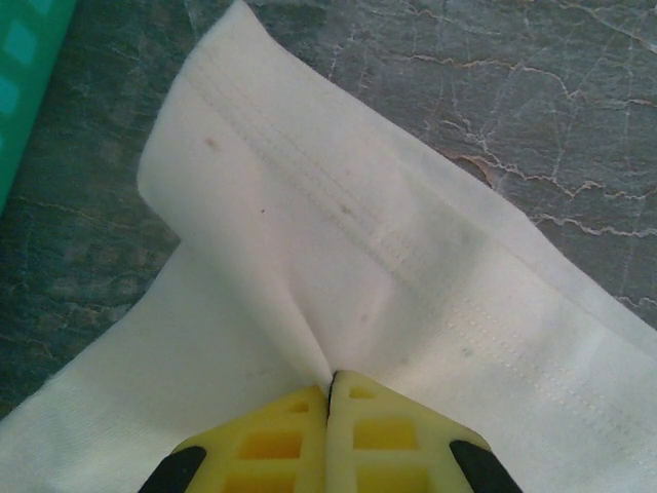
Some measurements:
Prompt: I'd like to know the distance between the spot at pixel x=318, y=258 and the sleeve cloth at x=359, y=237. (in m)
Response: 0.011 meters

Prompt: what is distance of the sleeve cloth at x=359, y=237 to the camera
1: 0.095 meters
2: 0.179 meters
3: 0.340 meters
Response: 1

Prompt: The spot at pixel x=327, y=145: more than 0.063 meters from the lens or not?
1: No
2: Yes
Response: 2

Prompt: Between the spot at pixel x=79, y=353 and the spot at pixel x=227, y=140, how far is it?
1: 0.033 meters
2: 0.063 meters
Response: 2

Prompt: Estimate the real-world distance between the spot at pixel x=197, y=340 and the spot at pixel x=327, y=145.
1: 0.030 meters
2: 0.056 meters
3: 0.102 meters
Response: 2

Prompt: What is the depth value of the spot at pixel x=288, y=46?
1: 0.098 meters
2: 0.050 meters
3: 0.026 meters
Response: 1

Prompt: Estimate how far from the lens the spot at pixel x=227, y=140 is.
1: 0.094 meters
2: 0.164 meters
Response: 1

